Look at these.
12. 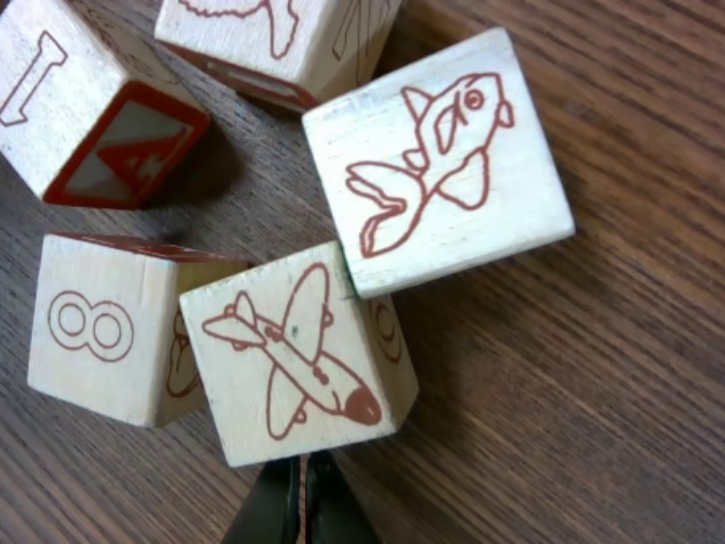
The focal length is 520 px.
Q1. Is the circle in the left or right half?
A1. Left

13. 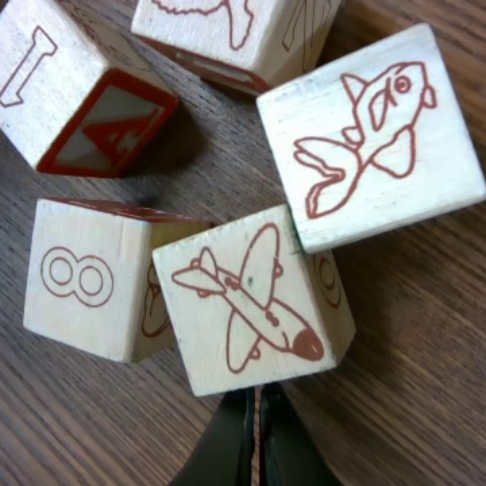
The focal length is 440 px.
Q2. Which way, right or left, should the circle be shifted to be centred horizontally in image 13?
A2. Right

